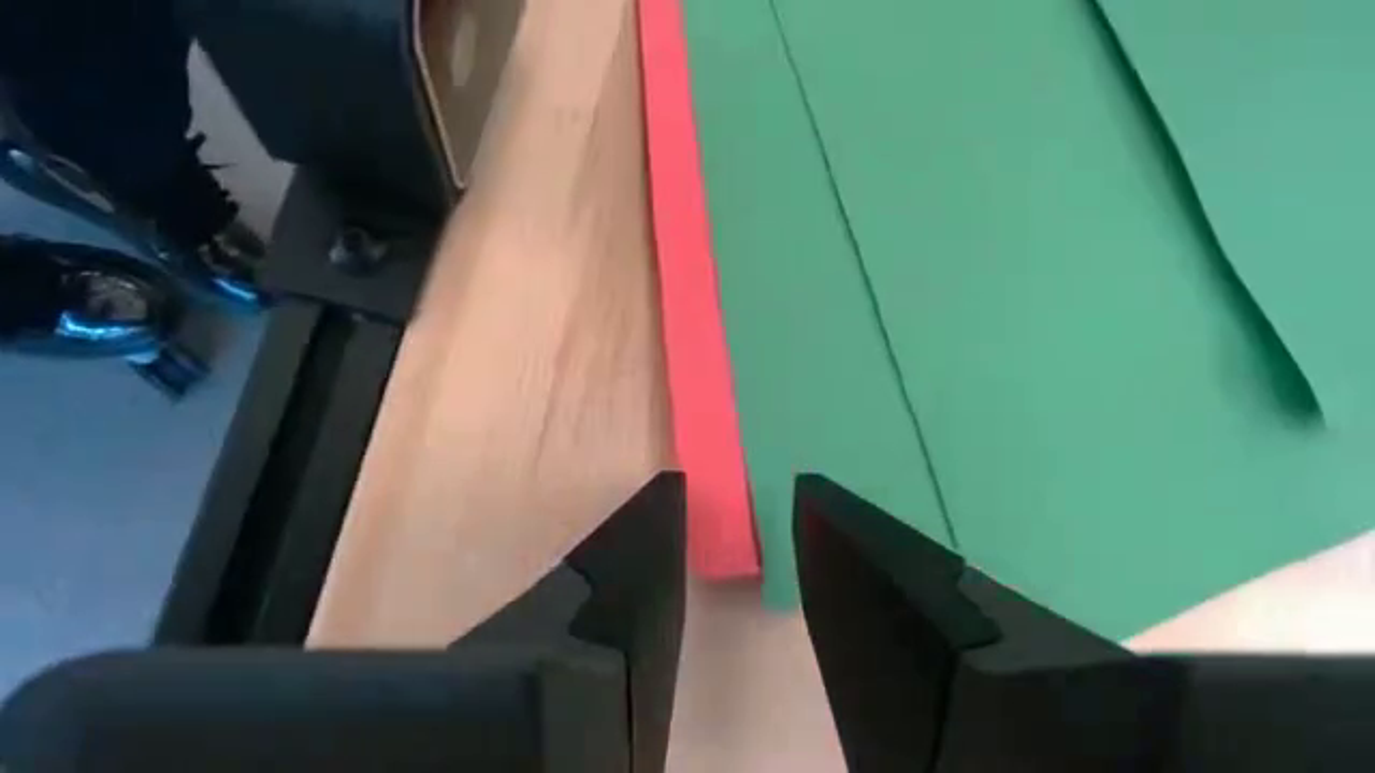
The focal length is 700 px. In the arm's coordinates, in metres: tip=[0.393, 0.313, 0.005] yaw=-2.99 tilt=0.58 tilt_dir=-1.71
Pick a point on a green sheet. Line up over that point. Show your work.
Green sheet: at (819, 389)
Spot straight below the gripper: (737, 508)
Error right in the picture ≈ 0.016 m
Error up in the picture ≈ 0.022 m
Picture right, in the arm's axes = (cos(yaw), sin(yaw)) = (cos(-2.99), sin(-2.99)) = (-0.989, -0.151)
Picture up, in the arm's axes = (-sin(yaw), cos(yaw)) = (0.151, -0.989)
Move = error right * picture right + error up * picture up = 0.016 * (-0.989, -0.151) + 0.022 * (0.151, -0.989) = (-0.013, -0.024) m
Target = tip + move = (0.393, 0.313) + (-0.013, -0.024) = (0.380, 0.289) m
Length of the move = sqrt((-0.013)^2 + (-0.024)^2) = 0.027 m
Already lined up (within 0.02 m)? 0.027 >= 0.02, so no
